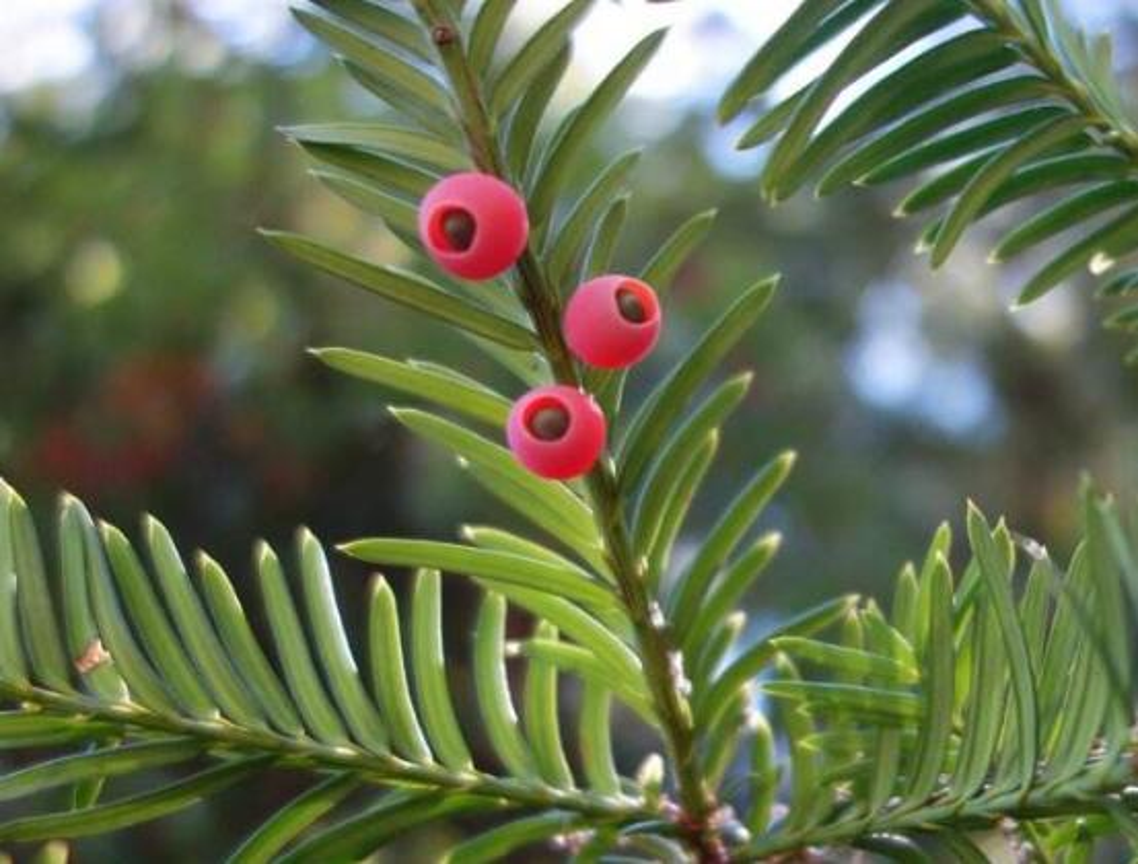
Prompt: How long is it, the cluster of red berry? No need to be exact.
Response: About 3 centimetres

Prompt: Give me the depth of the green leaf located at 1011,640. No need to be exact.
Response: About 24 centimetres

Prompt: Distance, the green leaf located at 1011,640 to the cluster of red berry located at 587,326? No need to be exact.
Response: About 5 centimetres

